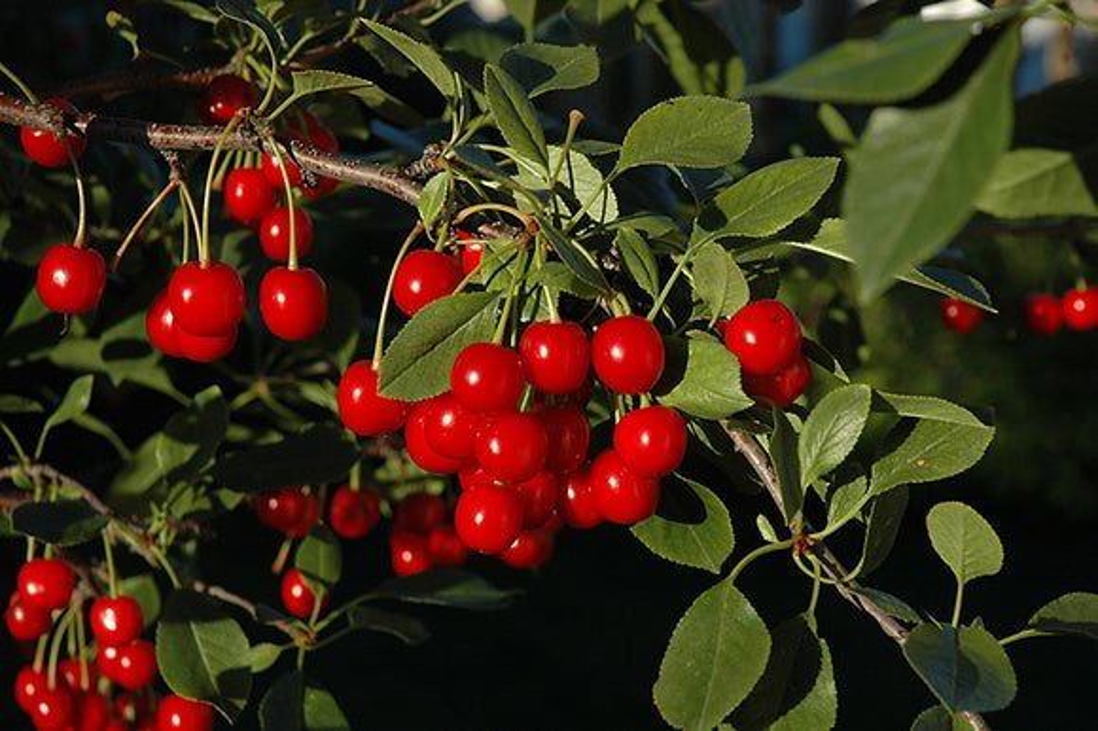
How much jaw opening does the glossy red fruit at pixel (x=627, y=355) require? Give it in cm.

2.0 centimetres

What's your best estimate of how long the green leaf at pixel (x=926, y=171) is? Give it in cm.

6.0 centimetres

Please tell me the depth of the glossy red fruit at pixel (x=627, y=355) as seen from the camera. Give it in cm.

45.5 centimetres

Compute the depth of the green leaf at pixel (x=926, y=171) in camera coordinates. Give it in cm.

32.6 centimetres

